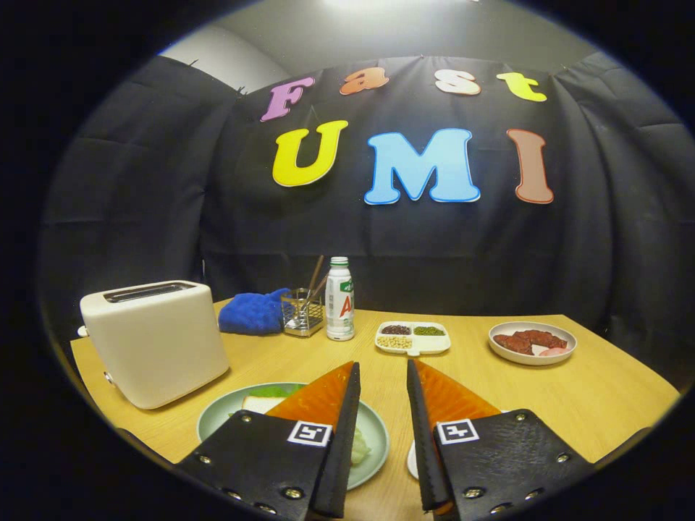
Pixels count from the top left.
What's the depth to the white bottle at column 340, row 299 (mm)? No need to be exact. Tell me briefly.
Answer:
486 mm or so.
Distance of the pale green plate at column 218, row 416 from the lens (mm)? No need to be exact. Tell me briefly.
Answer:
The depth is 183 mm.
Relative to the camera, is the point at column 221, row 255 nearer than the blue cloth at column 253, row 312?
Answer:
no
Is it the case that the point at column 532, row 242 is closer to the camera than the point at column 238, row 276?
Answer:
yes
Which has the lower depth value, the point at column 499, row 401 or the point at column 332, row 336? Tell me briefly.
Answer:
The point at column 499, row 401 is closer to the camera.
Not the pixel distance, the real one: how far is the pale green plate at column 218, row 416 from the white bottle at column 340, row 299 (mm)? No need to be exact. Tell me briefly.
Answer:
Straight line: 353 mm.
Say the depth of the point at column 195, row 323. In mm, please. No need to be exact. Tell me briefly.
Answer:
266 mm.
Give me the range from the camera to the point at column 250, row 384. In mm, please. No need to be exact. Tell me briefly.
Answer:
About 299 mm.
